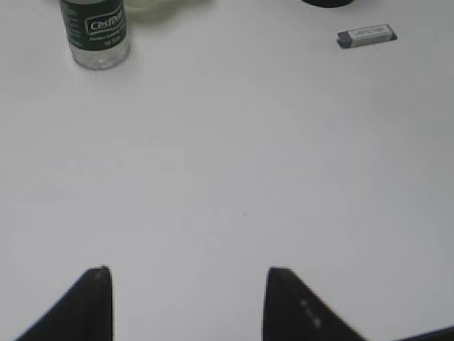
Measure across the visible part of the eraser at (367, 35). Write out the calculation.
Physical size ≈ 6.0 cm
Edges: (336, 41), (393, 31)
Apparent size = √((393 − 336)² + (41 − 31)²) = 58 px
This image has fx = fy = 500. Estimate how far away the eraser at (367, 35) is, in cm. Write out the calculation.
Depth = focal length × physical size ÷ apparent size = 500 × 6.0 ÷ 58 = 51.7 cm
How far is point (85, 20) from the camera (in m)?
0.44
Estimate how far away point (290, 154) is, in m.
0.43
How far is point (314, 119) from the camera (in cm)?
45.4
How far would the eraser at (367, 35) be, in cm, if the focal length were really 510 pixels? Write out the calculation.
Depth = focal length × physical size ÷ apparent size = 510 × 6.0 ÷ 58 = 52.8 cm
